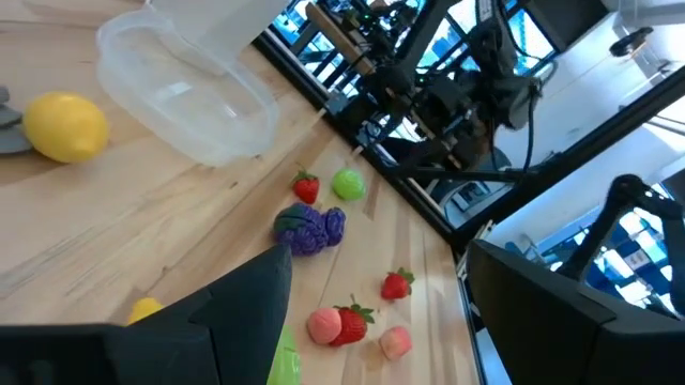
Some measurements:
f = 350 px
object width the red strawberry at (396, 289):
4 cm
viewer distance to the yellow toy lemon at (65, 122):
21 cm
